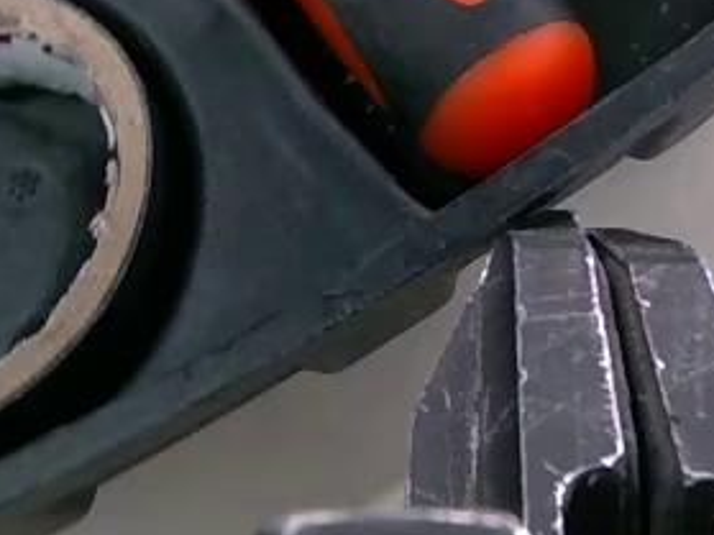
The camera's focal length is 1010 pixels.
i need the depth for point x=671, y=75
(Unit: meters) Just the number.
0.097
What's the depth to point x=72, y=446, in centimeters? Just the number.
9.8
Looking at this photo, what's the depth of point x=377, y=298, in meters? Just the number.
0.099
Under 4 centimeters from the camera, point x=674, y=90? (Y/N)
N.
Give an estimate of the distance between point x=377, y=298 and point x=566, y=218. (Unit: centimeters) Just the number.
2.0
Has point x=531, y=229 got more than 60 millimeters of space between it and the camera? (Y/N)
Y.
